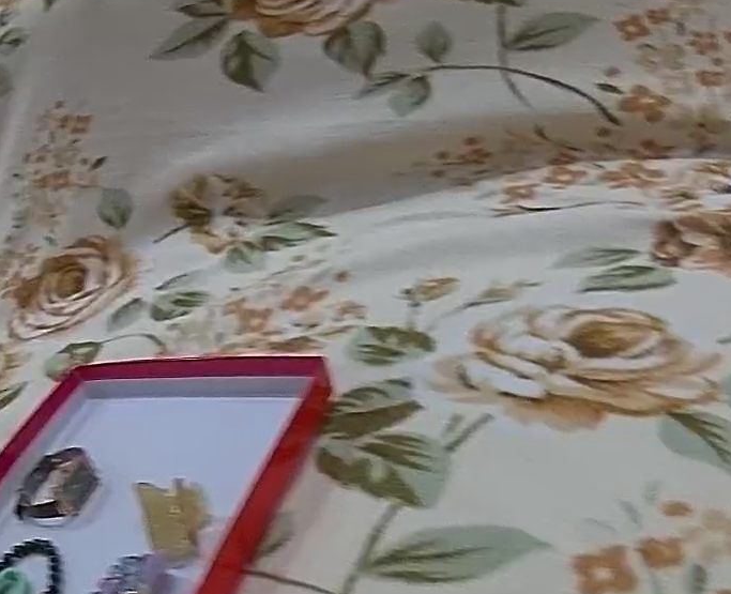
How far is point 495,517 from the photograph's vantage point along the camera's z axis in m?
0.279

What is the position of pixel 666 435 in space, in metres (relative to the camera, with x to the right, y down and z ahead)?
(0.145, 0.060, 0.289)

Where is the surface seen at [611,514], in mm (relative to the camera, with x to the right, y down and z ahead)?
(107, 90, 259)

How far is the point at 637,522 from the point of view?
0.825 ft

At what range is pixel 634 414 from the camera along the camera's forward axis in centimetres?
30.8

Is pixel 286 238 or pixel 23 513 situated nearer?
pixel 23 513

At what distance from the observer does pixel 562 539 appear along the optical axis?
0.257 metres

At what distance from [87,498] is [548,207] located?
1.326 ft

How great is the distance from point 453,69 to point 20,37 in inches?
19.51

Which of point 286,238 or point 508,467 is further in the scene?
point 286,238

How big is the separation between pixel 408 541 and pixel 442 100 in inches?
16.00

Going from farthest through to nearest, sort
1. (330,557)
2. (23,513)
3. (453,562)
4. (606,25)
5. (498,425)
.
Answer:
(606,25) → (23,513) → (498,425) → (330,557) → (453,562)

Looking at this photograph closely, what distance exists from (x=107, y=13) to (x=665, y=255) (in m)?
0.582

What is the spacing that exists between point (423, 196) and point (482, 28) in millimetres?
166

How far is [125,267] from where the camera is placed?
0.664 metres

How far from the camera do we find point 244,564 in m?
0.292

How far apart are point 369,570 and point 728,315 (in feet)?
0.860

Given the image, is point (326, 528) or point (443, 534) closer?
point (443, 534)

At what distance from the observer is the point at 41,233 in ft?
2.289

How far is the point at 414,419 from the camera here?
0.361 metres

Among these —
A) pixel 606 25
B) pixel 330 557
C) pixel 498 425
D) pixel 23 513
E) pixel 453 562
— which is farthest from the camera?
pixel 606 25

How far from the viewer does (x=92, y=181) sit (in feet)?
2.198

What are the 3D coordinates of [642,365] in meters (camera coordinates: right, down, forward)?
(0.151, 0.031, 0.338)
